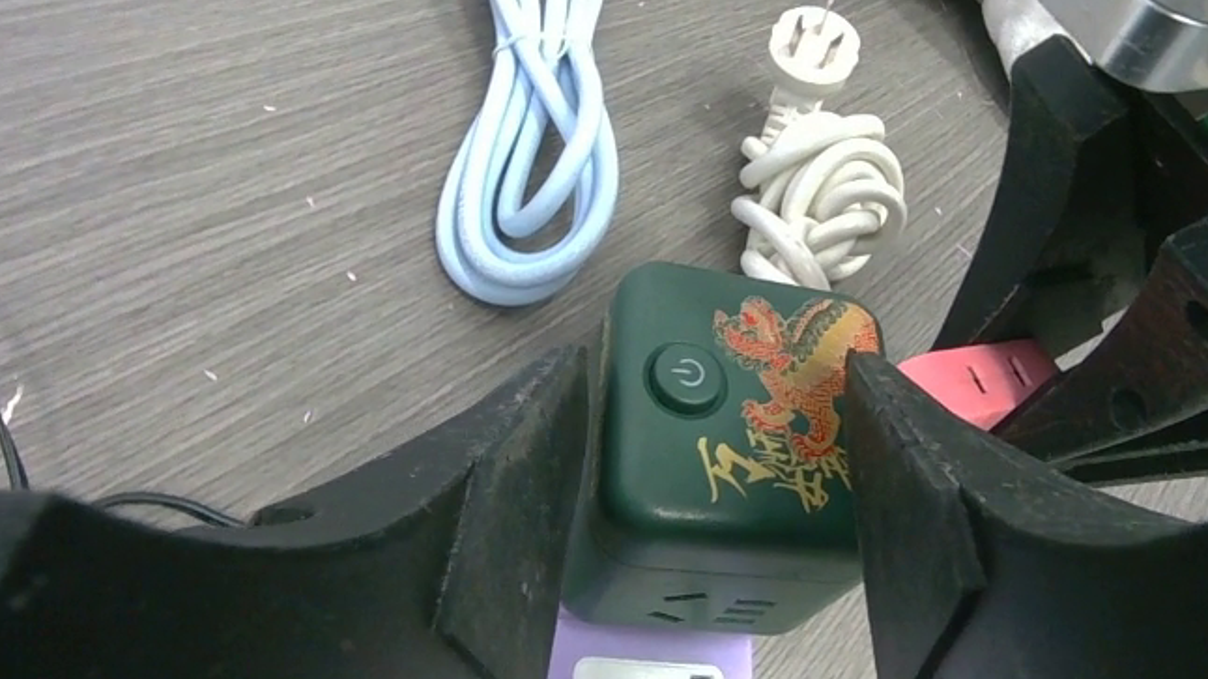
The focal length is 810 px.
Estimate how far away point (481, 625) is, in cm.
8.7
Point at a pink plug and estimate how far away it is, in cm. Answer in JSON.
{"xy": [980, 378], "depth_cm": 17.7}
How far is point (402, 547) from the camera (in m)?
0.066
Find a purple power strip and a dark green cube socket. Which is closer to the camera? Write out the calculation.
Purple power strip: at (584, 640), depth ~ 17.0 cm
Dark green cube socket: at (717, 532), depth ~ 13.2 cm
Comparison: 13.2 < 17.0
Answer: dark green cube socket
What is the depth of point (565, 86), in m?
0.265
